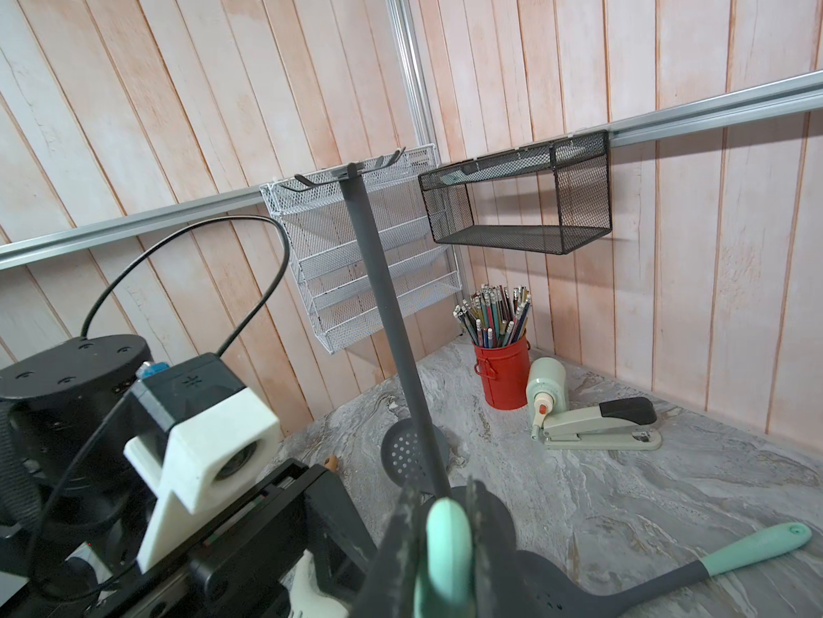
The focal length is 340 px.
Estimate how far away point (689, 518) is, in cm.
37.9
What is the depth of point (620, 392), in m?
0.567
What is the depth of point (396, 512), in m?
0.080
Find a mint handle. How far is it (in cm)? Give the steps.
Position in the image: (784, 537)
Endpoints: (703, 565), (809, 529)
Span in pixels = √((809 − 703)² + (565 − 529)²) = 112 px
Real span ≈ 10.9 cm
Depth = focal length × real span / span in pixels = 340 × 10.9 / 112 = 33.1 cm
